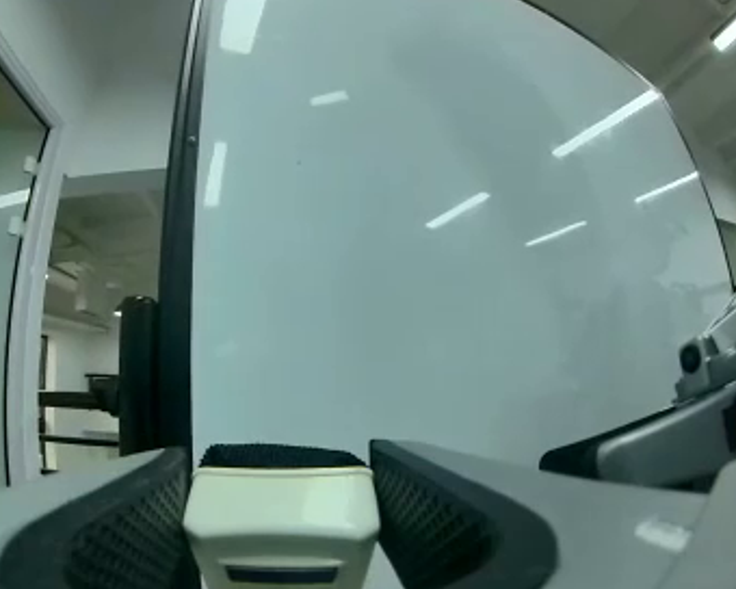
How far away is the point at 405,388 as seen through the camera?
21.7 centimetres

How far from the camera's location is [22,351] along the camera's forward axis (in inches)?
33.31

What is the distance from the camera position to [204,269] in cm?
17.6

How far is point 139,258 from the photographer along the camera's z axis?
2.412 metres

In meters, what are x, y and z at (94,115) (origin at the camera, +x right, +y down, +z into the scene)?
(-1.425, -1.023, 1.231)

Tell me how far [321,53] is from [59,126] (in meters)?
1.789

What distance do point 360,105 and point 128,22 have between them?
2.112 m

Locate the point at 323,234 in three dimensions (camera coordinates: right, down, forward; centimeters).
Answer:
(-2.8, -4.0, 21.4)

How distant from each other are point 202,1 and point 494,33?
0.379 metres

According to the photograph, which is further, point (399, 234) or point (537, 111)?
point (537, 111)

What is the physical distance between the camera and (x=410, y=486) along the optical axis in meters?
0.076

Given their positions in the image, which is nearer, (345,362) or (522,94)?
(345,362)

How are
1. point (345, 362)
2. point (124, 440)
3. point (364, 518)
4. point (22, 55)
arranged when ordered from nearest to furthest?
point (364, 518)
point (124, 440)
point (345, 362)
point (22, 55)

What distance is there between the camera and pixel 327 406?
192 mm

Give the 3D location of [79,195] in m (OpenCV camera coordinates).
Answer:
(-1.568, -0.579, 1.305)

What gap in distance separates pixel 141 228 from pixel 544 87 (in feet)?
10.159

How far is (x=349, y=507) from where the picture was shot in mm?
71

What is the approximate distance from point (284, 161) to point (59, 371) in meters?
3.856

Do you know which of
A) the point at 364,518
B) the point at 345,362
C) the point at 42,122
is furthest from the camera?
the point at 42,122

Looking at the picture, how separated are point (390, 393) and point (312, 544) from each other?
5.92 inches

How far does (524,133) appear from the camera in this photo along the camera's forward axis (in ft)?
1.121

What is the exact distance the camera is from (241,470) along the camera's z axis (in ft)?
0.237
